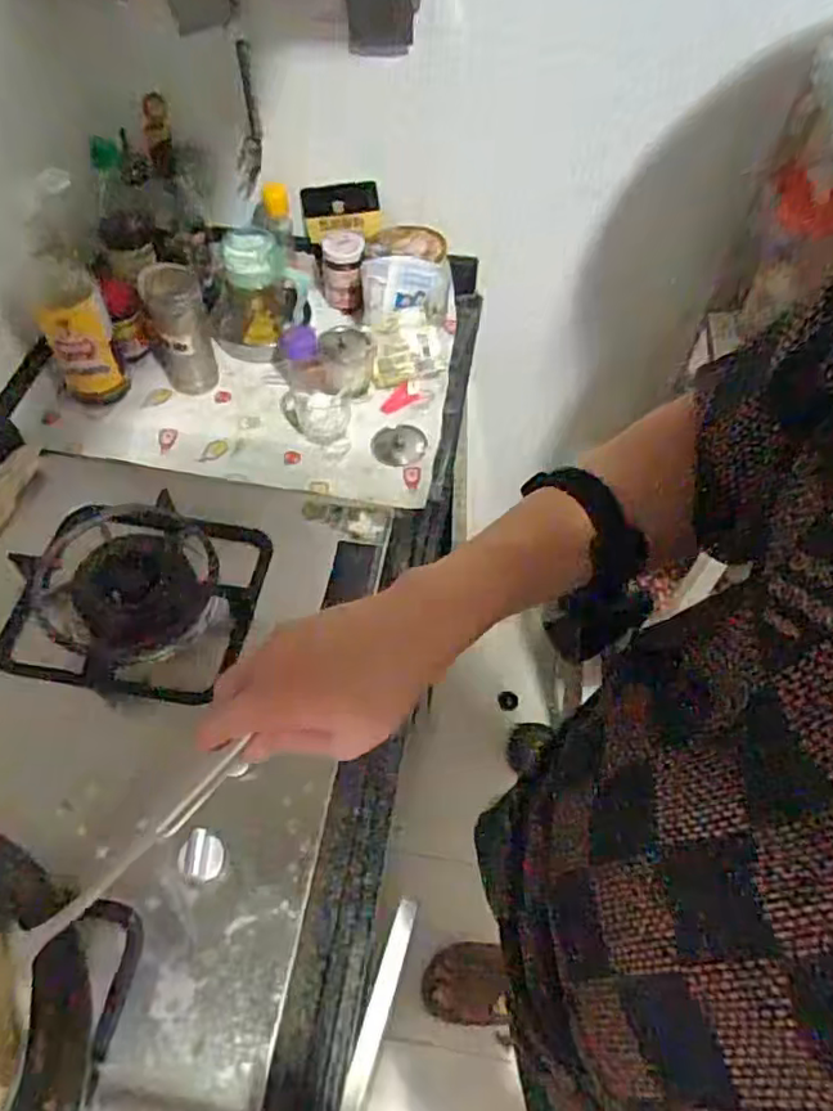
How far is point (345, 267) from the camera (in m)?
1.006
